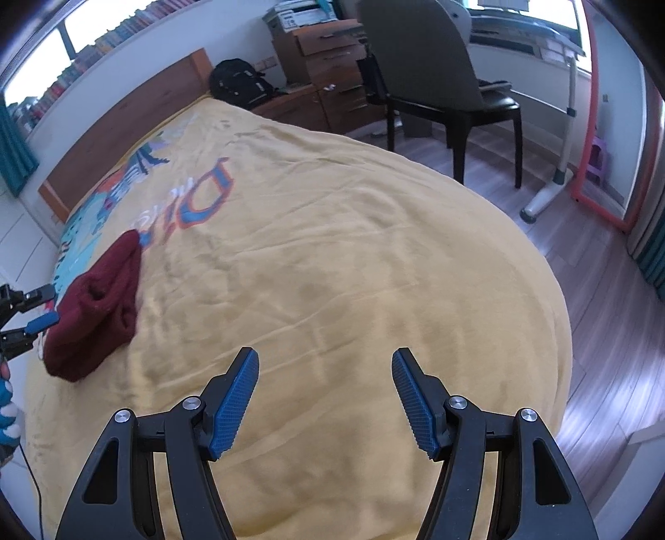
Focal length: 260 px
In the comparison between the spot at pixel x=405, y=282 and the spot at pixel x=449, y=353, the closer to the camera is the spot at pixel x=449, y=353.
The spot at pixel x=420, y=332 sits 17.3 cm from the camera.
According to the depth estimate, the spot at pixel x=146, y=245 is 37.9 cm from the camera.
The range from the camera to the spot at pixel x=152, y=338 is 24.6 cm.
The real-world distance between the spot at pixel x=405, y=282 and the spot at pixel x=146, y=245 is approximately 43.5 cm.
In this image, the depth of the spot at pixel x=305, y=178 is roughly 33.9 cm.
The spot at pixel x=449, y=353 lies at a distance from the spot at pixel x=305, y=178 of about 29.1 cm.
